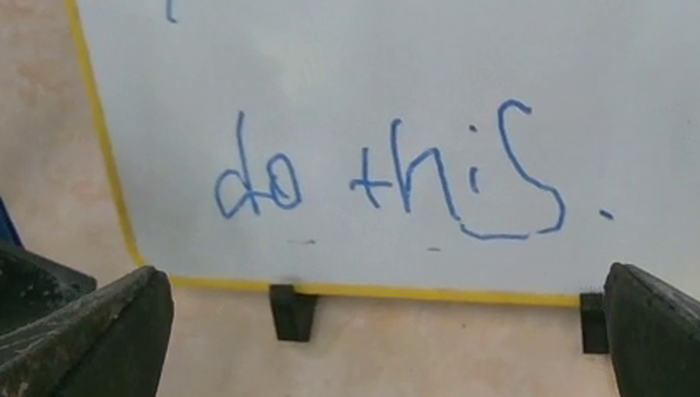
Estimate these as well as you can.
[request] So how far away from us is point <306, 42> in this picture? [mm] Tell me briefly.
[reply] Around 327 mm.
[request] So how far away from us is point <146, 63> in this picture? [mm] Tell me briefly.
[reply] Around 358 mm.
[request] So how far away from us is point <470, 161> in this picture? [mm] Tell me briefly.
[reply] Around 325 mm.
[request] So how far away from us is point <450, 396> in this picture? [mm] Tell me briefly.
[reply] Around 357 mm.
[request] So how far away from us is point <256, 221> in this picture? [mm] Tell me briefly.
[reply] Around 375 mm.
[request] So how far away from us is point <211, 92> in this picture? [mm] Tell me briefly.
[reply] Around 353 mm.
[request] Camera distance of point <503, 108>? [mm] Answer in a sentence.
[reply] Its depth is about 310 mm.
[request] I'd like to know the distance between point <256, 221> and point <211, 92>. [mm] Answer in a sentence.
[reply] I'd say 70 mm.
